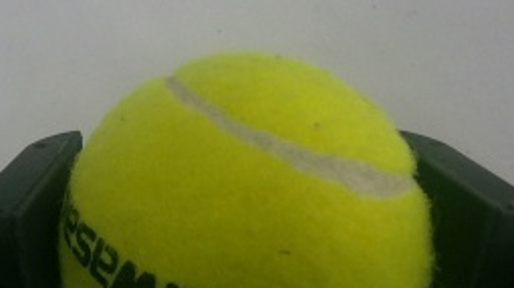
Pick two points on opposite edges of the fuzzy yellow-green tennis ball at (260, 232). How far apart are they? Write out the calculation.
Physical size ~ 6.5 cm
Edge pixels: (61, 232), (428, 232)
Size in pixels = 428 - 61 = 367 px
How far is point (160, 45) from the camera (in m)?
0.132
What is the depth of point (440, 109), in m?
0.122
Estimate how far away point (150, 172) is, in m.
0.070
